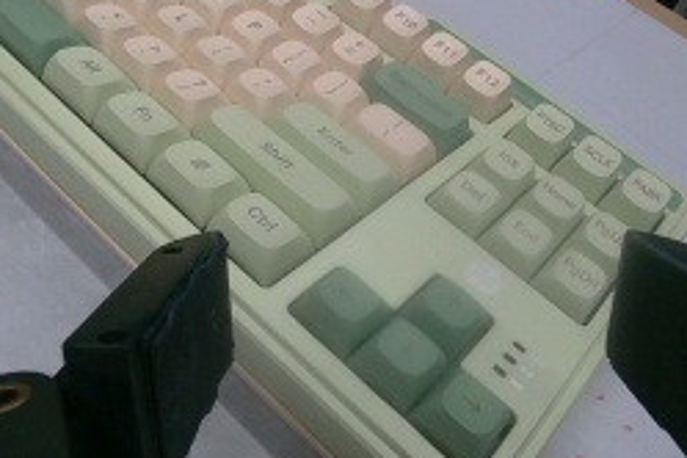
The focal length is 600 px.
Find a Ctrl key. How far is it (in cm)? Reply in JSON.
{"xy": [271, 246], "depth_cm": 14.6}
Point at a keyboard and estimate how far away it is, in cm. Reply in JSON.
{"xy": [222, 89], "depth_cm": 18.3}
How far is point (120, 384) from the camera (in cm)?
6.7
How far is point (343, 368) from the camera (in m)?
0.138
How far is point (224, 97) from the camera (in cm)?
17.7
